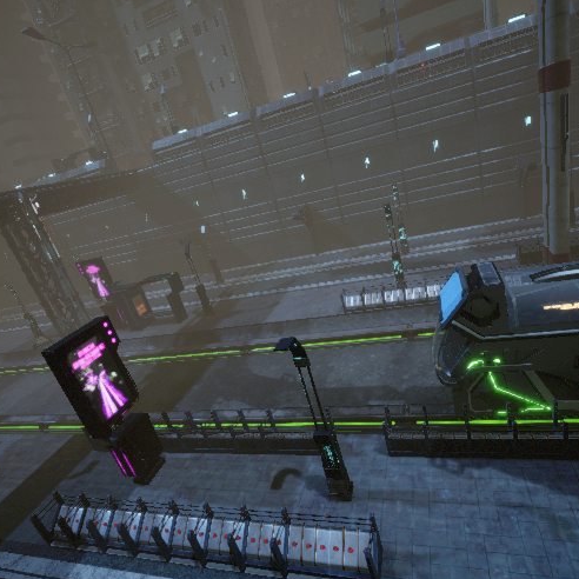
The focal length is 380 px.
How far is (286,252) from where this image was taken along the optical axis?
38.5m

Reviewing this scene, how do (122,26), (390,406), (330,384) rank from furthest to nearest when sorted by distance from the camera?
(122,26), (330,384), (390,406)

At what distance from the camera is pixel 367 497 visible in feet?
35.0

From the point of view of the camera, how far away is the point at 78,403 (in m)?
12.0

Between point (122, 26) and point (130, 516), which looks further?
point (122, 26)

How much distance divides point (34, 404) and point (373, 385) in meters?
22.5

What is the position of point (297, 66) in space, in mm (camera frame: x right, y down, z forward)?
(1587, -38803, 66933)

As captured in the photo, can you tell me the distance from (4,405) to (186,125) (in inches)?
1597

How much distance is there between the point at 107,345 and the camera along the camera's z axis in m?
13.2

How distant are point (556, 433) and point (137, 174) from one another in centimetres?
4054

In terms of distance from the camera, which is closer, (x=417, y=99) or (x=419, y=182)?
(x=417, y=99)

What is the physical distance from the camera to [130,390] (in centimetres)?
1380

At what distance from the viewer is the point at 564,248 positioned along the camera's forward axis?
19.2m

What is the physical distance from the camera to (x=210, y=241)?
4057 centimetres

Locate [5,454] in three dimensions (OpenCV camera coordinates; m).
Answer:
(-13.53, 7.95, 18.40)

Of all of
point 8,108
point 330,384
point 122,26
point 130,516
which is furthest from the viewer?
point 8,108

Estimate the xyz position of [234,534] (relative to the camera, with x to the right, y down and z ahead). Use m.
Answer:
(-1.46, 6.70, 10.14)

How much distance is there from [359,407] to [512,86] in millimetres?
27040

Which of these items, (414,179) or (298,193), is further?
(298,193)

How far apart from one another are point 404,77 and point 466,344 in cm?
2660

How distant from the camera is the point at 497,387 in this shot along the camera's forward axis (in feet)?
38.1

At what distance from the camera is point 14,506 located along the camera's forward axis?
14.7 m

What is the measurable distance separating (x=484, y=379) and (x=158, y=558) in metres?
11.1
